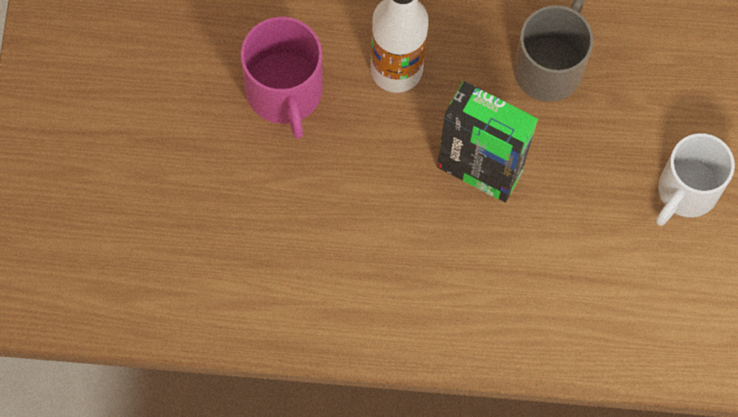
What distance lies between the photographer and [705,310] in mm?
2128

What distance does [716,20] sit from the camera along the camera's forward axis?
2.234 m

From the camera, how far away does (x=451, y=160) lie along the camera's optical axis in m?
2.126

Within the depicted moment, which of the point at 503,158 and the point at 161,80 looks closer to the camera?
the point at 503,158

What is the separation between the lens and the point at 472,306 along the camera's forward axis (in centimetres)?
212.5

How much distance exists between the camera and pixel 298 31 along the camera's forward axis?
2.140m

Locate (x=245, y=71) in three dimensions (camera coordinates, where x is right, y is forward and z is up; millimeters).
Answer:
(-134, 2098, 149)

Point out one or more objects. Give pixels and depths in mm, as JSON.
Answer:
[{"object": "box", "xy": [485, 141], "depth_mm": 2020}]

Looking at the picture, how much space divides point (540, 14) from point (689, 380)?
43.6 centimetres

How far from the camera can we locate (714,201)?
2.127 m

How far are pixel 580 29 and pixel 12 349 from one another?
720mm

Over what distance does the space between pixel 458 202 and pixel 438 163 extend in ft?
0.162

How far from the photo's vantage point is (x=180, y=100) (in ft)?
7.194

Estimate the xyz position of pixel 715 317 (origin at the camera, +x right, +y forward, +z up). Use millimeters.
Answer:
(382, 2126, -120)

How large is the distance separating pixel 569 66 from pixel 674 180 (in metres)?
0.204

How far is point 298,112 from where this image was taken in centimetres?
210.1
